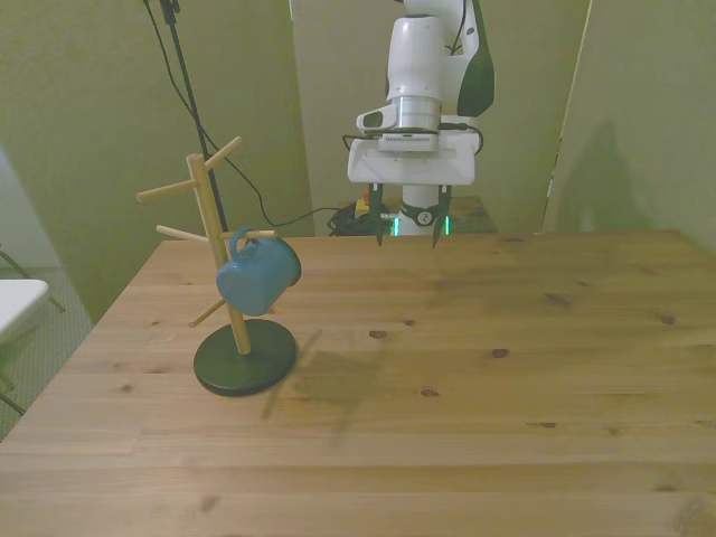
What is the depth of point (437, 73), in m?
0.649
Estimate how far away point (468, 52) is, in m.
0.739
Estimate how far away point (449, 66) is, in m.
0.713
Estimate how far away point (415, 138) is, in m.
0.662
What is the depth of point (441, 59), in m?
0.648
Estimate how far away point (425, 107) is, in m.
0.645
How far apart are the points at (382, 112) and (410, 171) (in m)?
0.098
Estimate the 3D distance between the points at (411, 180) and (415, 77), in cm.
14.8
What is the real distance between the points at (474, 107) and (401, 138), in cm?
15.6
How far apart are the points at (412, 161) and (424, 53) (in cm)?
15.3
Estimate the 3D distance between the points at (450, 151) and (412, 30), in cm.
18.0
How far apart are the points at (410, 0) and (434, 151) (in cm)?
34.6
